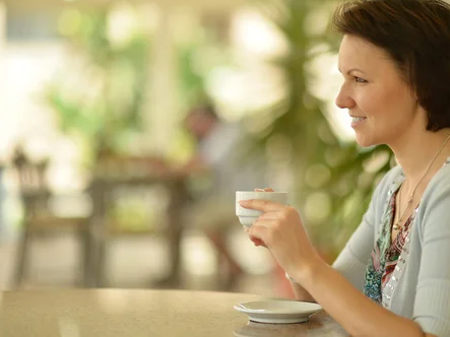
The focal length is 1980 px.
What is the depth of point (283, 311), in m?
3.321
